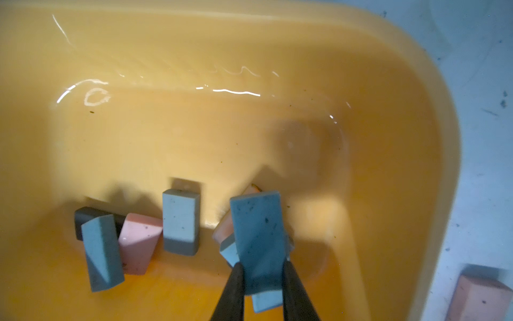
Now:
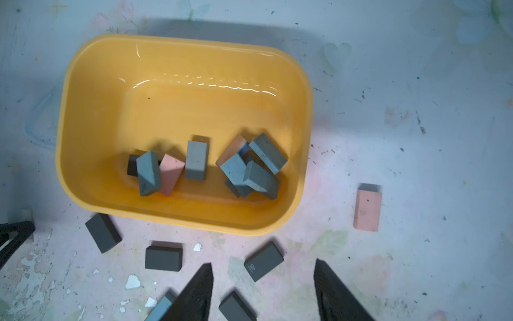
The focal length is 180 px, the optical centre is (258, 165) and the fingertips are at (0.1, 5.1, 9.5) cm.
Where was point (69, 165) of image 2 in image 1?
out of view
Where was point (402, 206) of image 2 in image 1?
out of view
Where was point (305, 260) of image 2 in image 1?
out of view
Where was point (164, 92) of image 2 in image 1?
[117, 100]
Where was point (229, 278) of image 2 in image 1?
out of view
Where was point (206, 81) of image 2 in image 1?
[188, 80]
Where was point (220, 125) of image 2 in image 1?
[217, 161]
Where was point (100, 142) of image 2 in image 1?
[26, 191]
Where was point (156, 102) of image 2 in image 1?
[106, 118]
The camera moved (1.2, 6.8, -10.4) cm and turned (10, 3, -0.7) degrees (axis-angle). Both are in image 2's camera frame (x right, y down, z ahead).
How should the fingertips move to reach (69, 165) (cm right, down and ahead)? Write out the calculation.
Same point in image 1: out of view, so can't triangulate
Depth ~ 18.4 cm
Right of the camera = (x - centre x) * depth / focal length = (69 - 258) * 18.4 / 180 = -19.3 cm
Down from the camera = (y - centre y) * depth / focal length = (165 - 165) * 18.4 / 180 = 0.0 cm
Offset = (right, down, depth) - fingertips = (-19.3, 0.0, 18.4) - (0.1, 5.1, 9.5) = (-19.4, -5.1, 8.9) cm
Between the fingers? no
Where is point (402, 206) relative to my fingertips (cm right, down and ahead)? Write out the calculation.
Same point in image 1: out of view, so can't triangulate
Depth ~ 22.1 cm
Right of the camera ~ 17.7 cm
Down from the camera ~ 4.7 cm
Offset = (right, down, depth) - fingertips = (17.7, 4.7, 22.1) - (0.1, 5.1, 9.5) = (17.6, -0.4, 12.6) cm
Between the fingers? no
